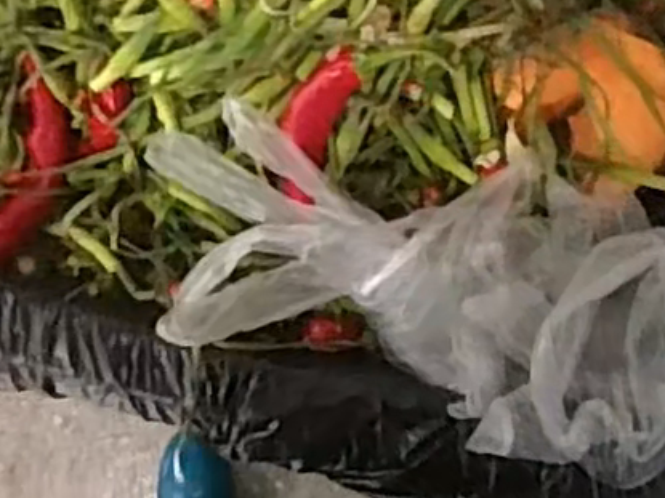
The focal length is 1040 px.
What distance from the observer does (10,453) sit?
4.439 ft

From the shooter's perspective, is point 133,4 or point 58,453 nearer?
point 133,4

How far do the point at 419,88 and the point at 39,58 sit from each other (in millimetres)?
174

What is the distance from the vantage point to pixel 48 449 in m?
1.358

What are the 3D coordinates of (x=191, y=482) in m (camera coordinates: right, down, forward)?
(-0.176, 0.294, 1.322)

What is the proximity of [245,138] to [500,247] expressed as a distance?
12.2cm

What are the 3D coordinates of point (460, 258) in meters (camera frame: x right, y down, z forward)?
(0.058, 0.004, 0.464)

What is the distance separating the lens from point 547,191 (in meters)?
0.482

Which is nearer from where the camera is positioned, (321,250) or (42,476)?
(321,250)

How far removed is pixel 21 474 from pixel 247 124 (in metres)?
1.042

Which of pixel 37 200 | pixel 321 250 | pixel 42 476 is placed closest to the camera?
pixel 321 250

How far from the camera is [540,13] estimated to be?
40.6 centimetres

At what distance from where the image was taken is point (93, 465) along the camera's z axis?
53.70 inches

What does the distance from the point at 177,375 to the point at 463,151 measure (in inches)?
6.53

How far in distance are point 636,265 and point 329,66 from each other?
0.156 metres

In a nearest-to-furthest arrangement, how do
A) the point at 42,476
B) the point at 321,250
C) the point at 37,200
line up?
the point at 321,250
the point at 37,200
the point at 42,476

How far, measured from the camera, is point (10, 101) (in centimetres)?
49.6

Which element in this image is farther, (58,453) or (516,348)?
(58,453)

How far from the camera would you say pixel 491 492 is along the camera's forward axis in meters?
0.479

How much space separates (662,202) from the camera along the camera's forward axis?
491 mm

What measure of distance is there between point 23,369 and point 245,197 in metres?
0.132

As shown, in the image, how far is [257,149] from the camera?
440 mm

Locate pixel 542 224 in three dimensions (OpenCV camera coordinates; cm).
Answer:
(10.0, -1.2, 48.7)
